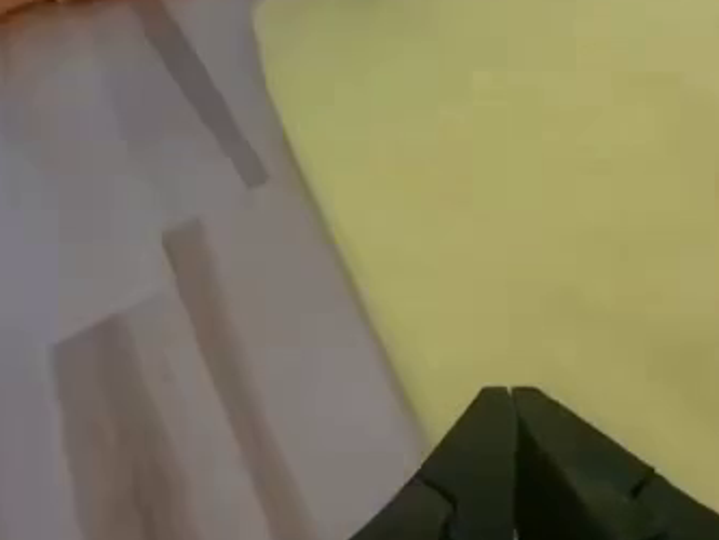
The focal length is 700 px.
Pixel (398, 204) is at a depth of 23.0 cm.
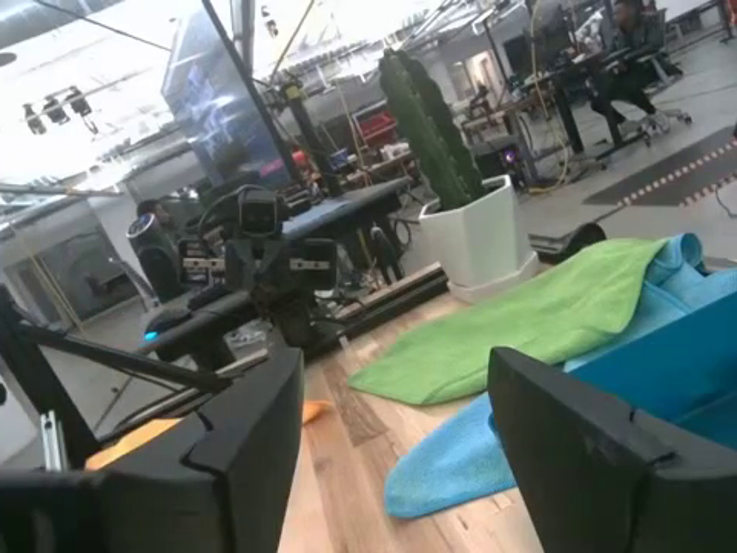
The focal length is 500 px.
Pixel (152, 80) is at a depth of 411.0 cm.
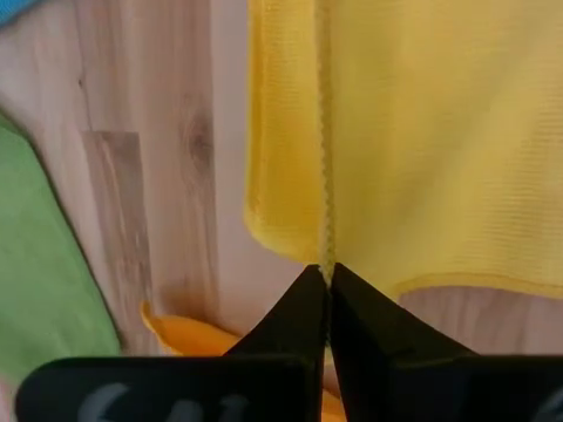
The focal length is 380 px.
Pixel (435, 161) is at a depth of 12.9 cm.
